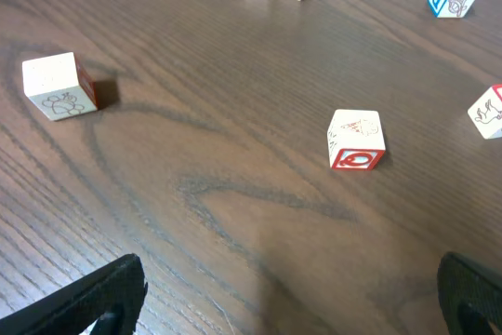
> Given the gripper's current pointing direction, how far ahead of the fingertips is the block @ (57, 79), in m? Answer in a sentence.
Measured along the approach axis, the fingertips are short of the block @ (57, 79) by 0.125 m.
> The block @ (57, 79): lateral and vertical shift needed to align the TCP, in m? Answer in a sentence.
In the wrist camera view, aligning the jaws with the block @ (57, 79) takes a move of 0.148 m left and 0.042 m up.
